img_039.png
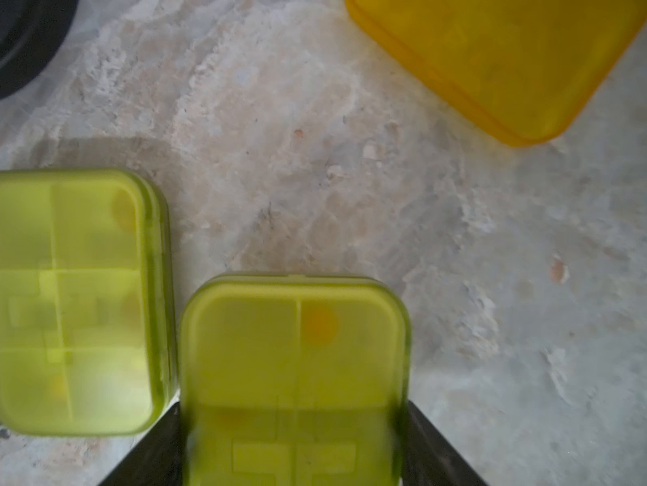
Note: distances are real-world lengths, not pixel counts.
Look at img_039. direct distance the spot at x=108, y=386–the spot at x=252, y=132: 0.112 meters
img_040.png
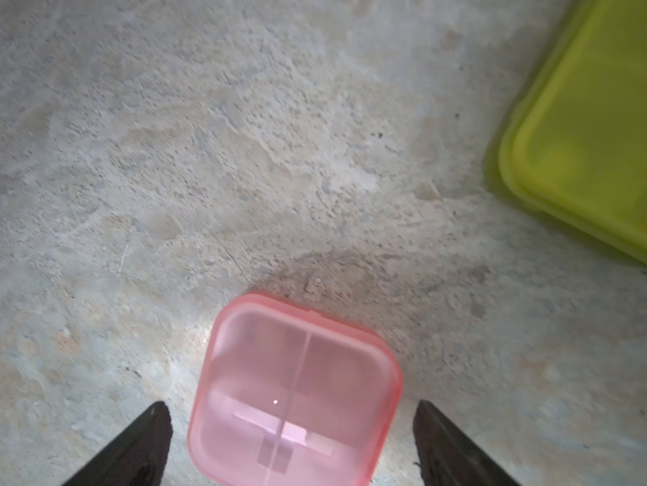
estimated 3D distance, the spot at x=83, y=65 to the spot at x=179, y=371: 0.140 meters
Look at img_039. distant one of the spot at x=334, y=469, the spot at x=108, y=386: the spot at x=108, y=386
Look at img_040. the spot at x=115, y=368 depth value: 0.119 meters
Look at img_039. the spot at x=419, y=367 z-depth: 0.128 meters
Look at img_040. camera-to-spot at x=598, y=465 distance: 0.117 meters
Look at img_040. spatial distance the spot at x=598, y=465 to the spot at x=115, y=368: 0.209 meters
